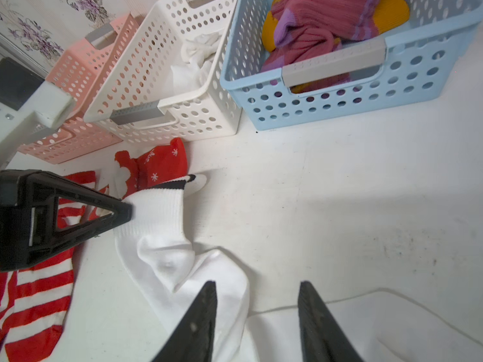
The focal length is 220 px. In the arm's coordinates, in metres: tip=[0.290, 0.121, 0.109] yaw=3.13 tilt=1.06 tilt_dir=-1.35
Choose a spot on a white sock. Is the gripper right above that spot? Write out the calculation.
White sock: pixel (170, 273)
Spot straight below the gripper: (302, 303)
Gap right in the image ≈ -0.121 m
Gap up in the image ≈ 0.024 m
Image right, in the arm's axes = (cos(yaw), sin(yaw)) = (cos(3.13), sin(3.13)) = (-1.000, 0.012)
Image up, in the arm's axes = (-sin(yaw), cos(yaw)) = (-0.012, -1.000)
Move = gap right * image right + gap up * image up = -0.121 * (-1.000, 0.012) + 0.024 * (-0.012, -1.000) = (0.121, -0.025) m
New position = tip + move = (0.290, 0.121) + (0.121, -0.025) = (0.411, 0.096) m
Distance to move = sqrt(0.121^2 + (-0.025)^2) = 0.124 m
Lined up (within 0.02 m)? 0.124 >= 0.02, so no
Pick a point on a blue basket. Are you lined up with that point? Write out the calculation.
Blue basket: pixel (450, 3)
Spot straight below the gripper: (302, 303)
Gap right in the image ≈ 0.160 m
Gap up in the image ≈ 0.202 m
Image right, in the arm's axes = (cos(yaw), sin(yaw)) = (cos(3.13), sin(3.13)) = (-1.000, 0.012)
Image up, in the arm's axes = (-sin(yaw), cos(yaw)) = (-0.012, -1.000)
Move = gap right * image right + gap up * image up = 0.160 * (-1.000, 0.012) + 0.202 * (-0.012, -1.000) = (-0.162, -0.200) m
New position = tip + move = (0.290, 0.121) + (-0.162, -0.200) = (0.128, -0.079) m
Distance to move = sqrt((-0.162)^2 + (-0.200)^2) = 0.257 m
Lined up (within 0.02 m)? 0.257 >= 0.02, so no
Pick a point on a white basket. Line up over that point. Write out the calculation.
White basket: pixel (200, 113)
Spot straight below the gripper: (302, 303)
Gap right in the image ≈ -0.088 m
Gap up in the image ≈ 0.179 m
Image right, in the arm's axes = (cos(yaw), sin(yaw)) = (cos(3.13), sin(3.13)) = (-1.000, 0.012)
Image up, in the arm's axes = (-sin(yaw), cos(yaw)) = (-0.012, -1.000)
Move = gap right * image right + gap up * image up = -0.088 * (-1.000, 0.012) + 0.179 * (-0.012, -1.000) = (0.086, -0.180) m
New position = tip + move = (0.290, 0.121) + (0.086, -0.180) = (0.376, -0.059) m
Distance to move = sqrt(0.086^2 + (-0.180)^2) = 0.199 m
Lined up to begin with (within 0.02 m)? 0.199 >= 0.02, so no
